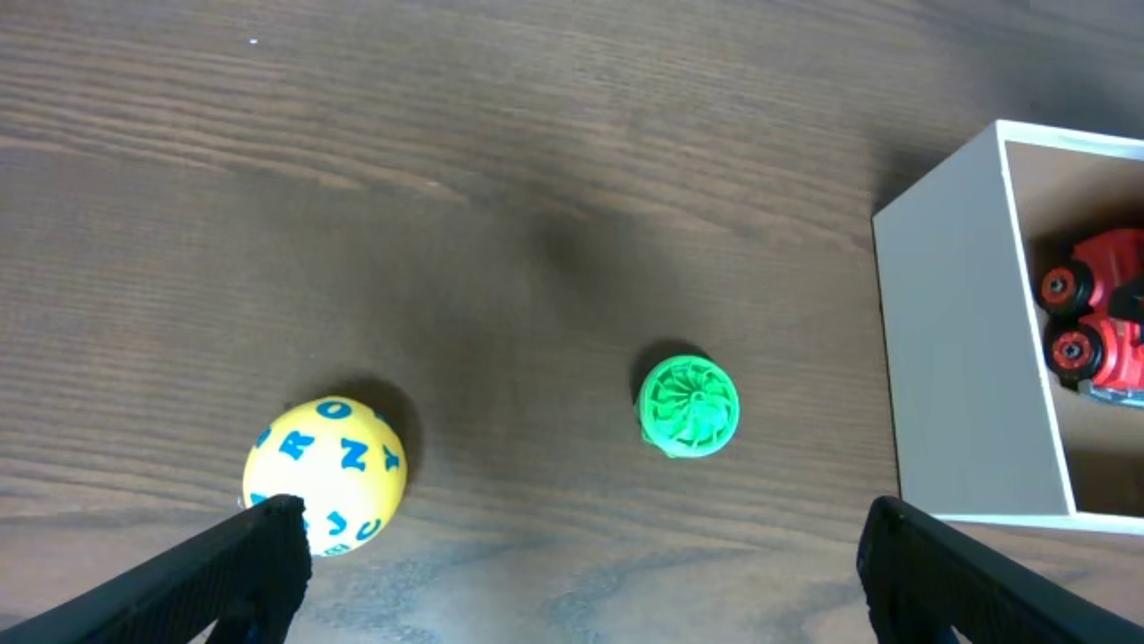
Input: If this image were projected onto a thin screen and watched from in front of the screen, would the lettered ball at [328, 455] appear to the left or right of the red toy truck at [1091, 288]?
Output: Left.
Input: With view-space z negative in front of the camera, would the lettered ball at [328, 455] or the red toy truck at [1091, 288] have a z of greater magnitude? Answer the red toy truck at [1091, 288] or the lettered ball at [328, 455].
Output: The red toy truck.
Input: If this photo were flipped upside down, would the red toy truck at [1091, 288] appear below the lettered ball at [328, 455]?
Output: Yes.
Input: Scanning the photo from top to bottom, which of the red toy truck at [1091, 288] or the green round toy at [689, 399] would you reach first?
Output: The red toy truck.
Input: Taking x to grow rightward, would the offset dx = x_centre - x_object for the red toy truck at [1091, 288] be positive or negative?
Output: Negative.
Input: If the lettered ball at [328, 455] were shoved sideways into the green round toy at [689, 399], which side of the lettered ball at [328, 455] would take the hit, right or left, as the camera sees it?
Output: Right.
